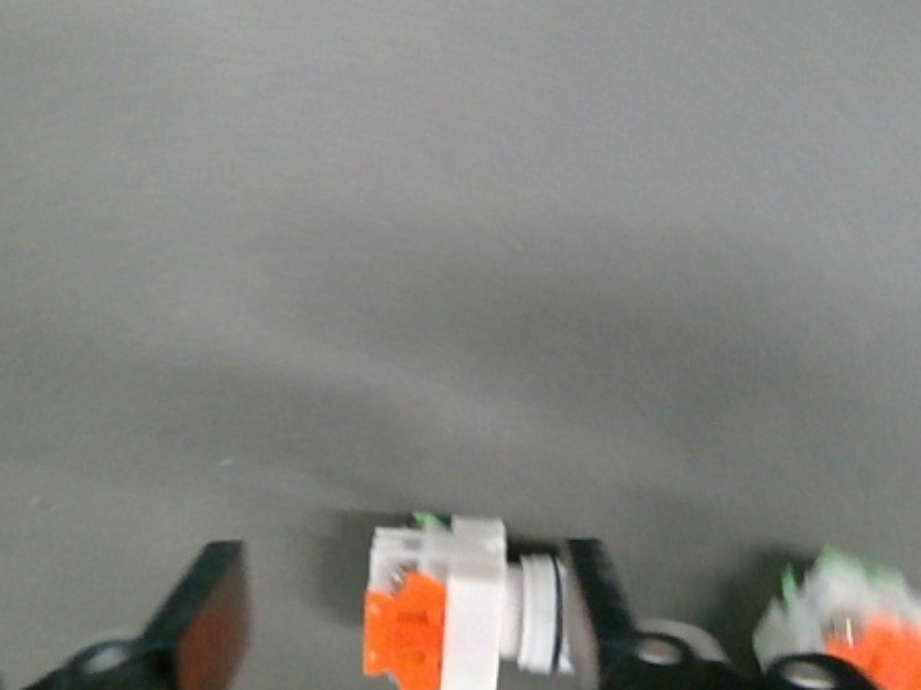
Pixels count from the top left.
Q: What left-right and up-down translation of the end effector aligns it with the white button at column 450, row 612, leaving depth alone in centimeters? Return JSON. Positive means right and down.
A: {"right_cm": 0.9, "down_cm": 1.4}
